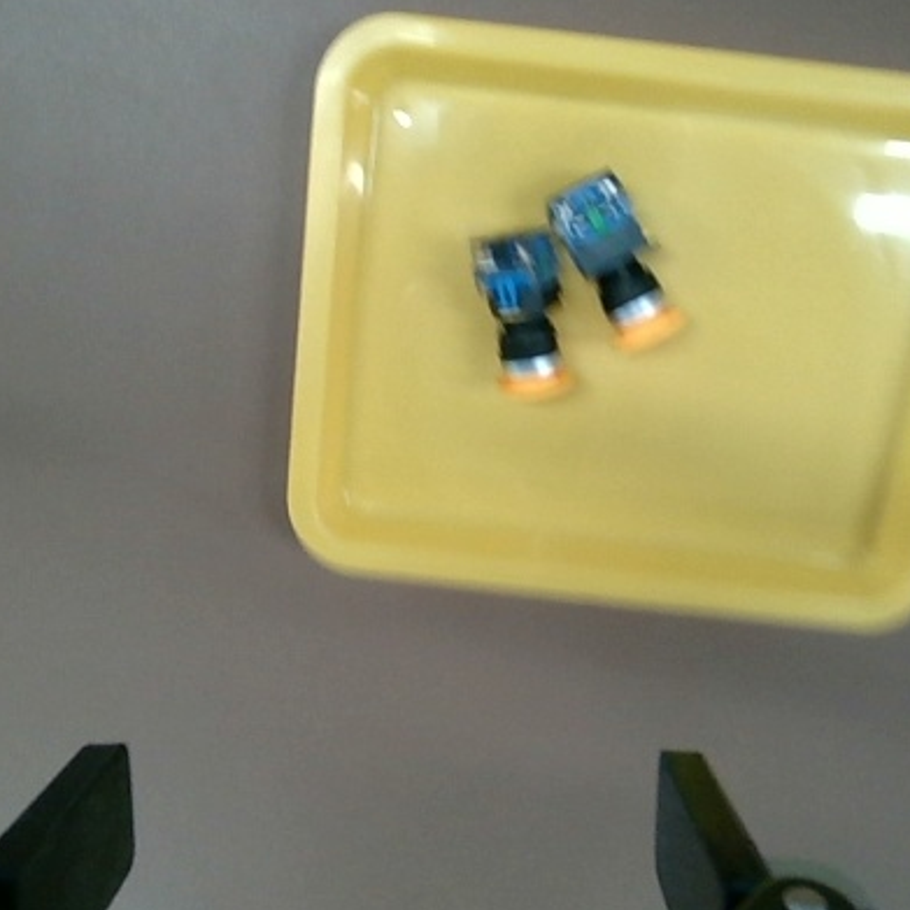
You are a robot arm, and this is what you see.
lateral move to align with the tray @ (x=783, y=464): 7.2 in right
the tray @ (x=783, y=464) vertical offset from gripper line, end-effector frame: 0.5 in up
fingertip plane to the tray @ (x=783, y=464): 12.2 in
